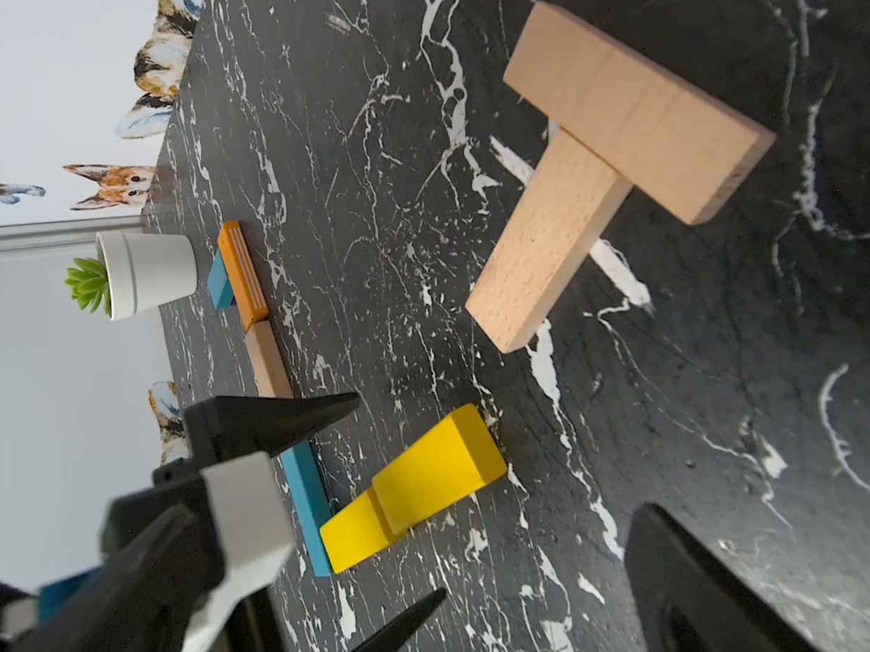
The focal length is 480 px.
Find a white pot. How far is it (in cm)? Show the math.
Position in the image: (148, 261)
Edges: (142, 233), (156, 305)
Span in the image = √((156 − 142)² + (305 − 233)²) = 73 px
Physical span ≈ 7.8 cm
Distance from the camera = focal length × physical span / span in the image = 480 × 7.8 / 73 = 51.3 cm
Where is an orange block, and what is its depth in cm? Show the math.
Position in the image: (244, 278)
Edges: (226, 223), (257, 321)
Span in the image = √((257 − 226)² + (321 − 223)²) = 103 px
Physical span ≈ 9.3 cm
Distance from the camera = focal length × physical span / span in the image = 480 × 9.3 / 103 = 43.3 cm
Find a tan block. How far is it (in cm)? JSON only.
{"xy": [575, 192], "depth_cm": 14.8}
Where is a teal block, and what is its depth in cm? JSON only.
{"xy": [301, 465], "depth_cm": 36.0}
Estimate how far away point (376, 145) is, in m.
0.253
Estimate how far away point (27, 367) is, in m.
0.730
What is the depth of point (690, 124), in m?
0.119
